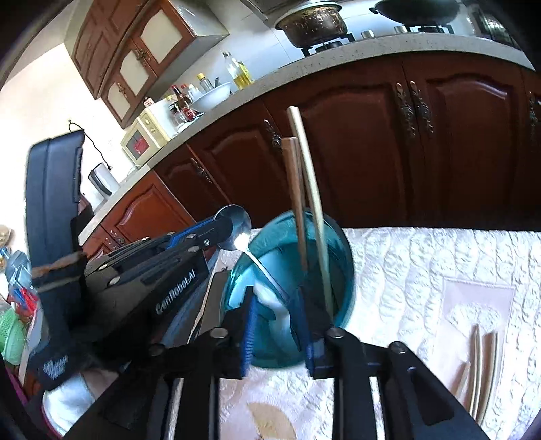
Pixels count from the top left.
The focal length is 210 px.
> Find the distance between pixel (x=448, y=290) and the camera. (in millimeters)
about 158 mm
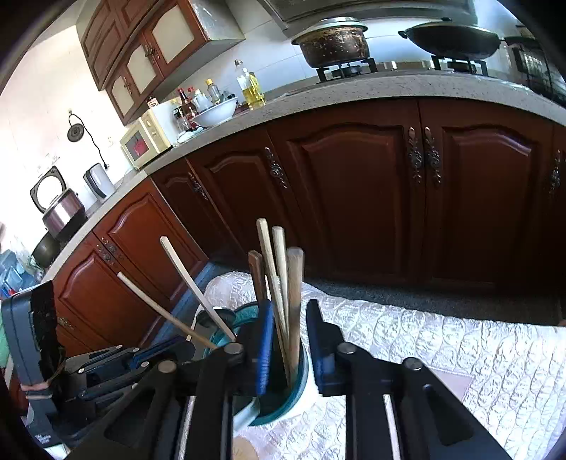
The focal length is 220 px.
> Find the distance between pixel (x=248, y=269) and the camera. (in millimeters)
about 1212 mm
